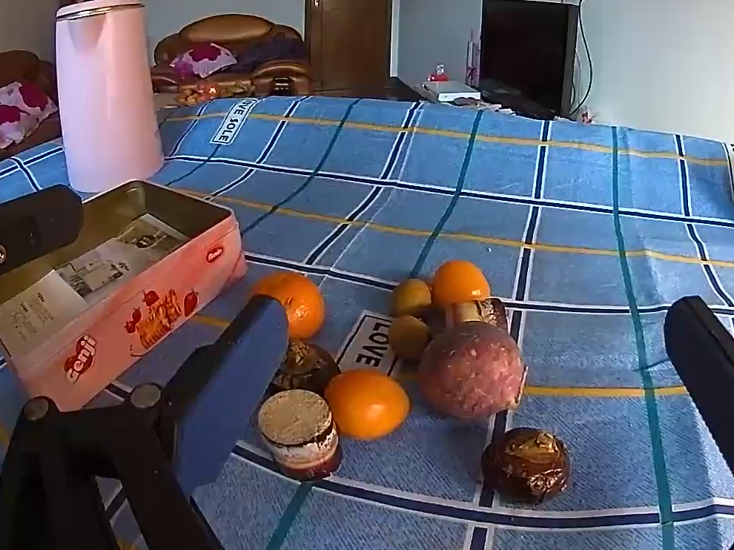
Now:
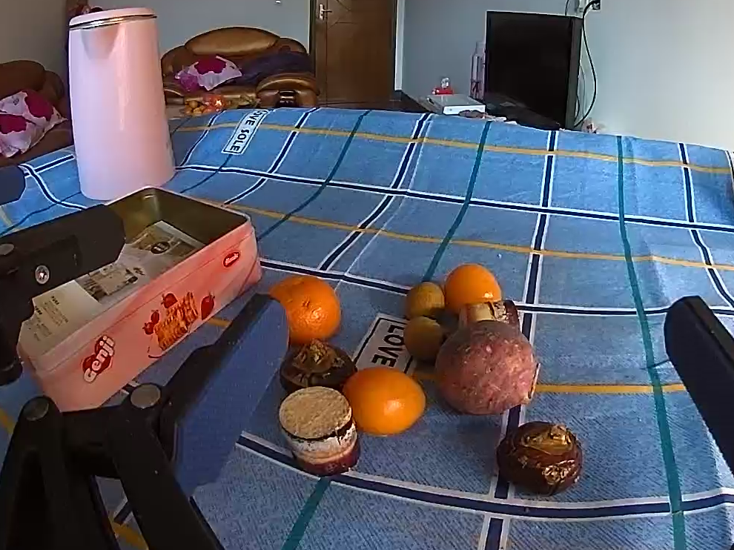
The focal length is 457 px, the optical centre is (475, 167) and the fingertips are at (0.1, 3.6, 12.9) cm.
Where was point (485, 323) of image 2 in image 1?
[470, 324]
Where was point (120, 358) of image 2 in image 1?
[102, 357]
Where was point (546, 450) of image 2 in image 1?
[532, 458]
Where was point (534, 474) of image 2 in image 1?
[519, 483]
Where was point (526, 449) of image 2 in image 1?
[511, 457]
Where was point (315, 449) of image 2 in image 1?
[295, 455]
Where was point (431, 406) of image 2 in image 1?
[415, 410]
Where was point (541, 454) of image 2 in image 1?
[527, 463]
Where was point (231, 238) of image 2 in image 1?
[215, 232]
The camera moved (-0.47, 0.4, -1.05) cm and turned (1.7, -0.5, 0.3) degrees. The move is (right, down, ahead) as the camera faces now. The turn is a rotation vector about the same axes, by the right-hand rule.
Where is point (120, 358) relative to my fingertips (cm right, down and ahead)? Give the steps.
Match in image 1: (102, 357)
Lens distortion: too large to triangulate
Estimated depth ≈ 18.3 cm
Right of the camera ≈ -20.2 cm
Down from the camera ≈ 10.8 cm
Offset = (right, down, depth) − fingertips = (-20.2, 10.8, 18.3) − (0.1, 3.6, 12.9) = (-20.3, 7.2, 5.4) cm
If I closed now, would that point be between the fingertips? no
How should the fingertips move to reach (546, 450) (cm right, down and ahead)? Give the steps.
Match in image 1: (532, 458)
Lens distortion: too large to triangulate
Estimated depth ≈ 16.9 cm
Right of the camera ≈ 3.1 cm
Down from the camera ≈ 12.2 cm
Offset = (right, down, depth) − fingertips = (3.1, 12.2, 16.9) − (0.1, 3.6, 12.9) = (3.0, 8.6, 4.0) cm
If I closed now, would that point be between the fingertips? no
